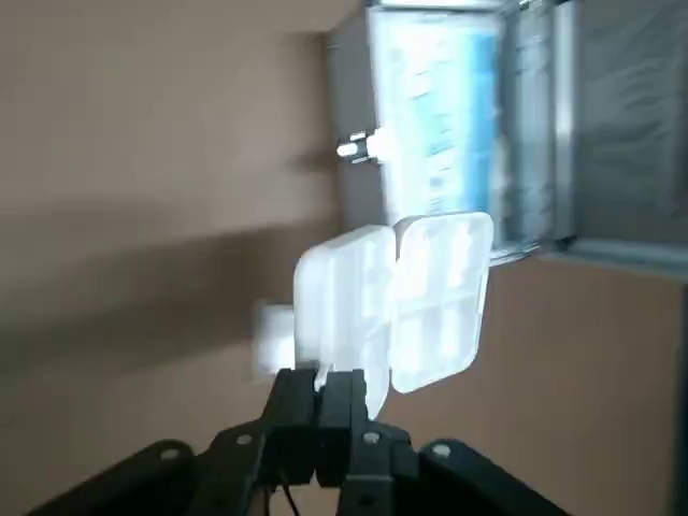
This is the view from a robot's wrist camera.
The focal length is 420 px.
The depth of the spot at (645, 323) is 69.1 centimeters.
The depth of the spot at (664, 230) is 34.8 centimeters.
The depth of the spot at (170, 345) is 42.3 centimeters.
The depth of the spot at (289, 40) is 41.7 centimeters.
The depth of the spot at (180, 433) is 44.1 centimeters.
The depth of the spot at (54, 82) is 35.4 centimeters.
